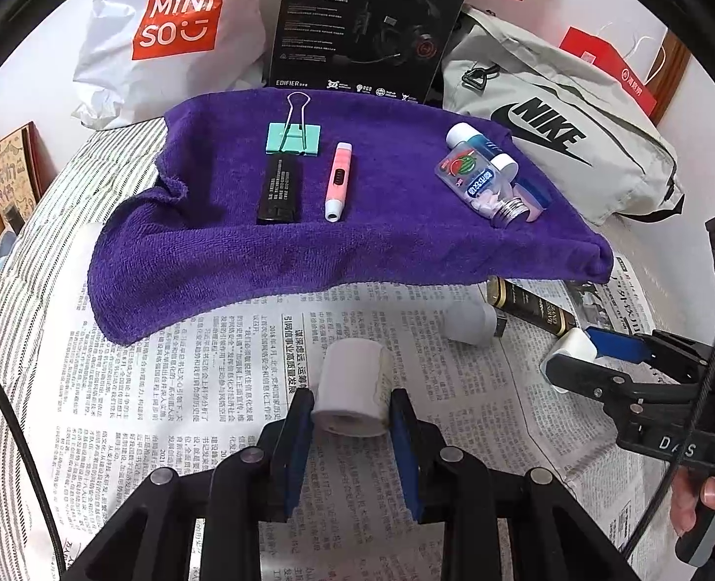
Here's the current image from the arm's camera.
(1) How far off is the grey Nike bag @ (577,141) from whoever took this picture, in cm? Answer in JSON.
Solution: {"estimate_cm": 27.1}
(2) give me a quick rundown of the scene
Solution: A black two-jaw gripper is around a white cylindrical object over a surface covered in newspaper, and another gripper arm comes in from the right. Behind them is a purple cloth with a binder clip, a pink and white tube-shaped item and some small bottles on it. Shopping bags, a Nike bag and a black Edifier box are at the back.
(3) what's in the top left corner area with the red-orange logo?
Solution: a white Miniso bag
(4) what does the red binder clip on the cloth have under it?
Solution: The binder clip is mint green, not red, and there's a small black item just below it.
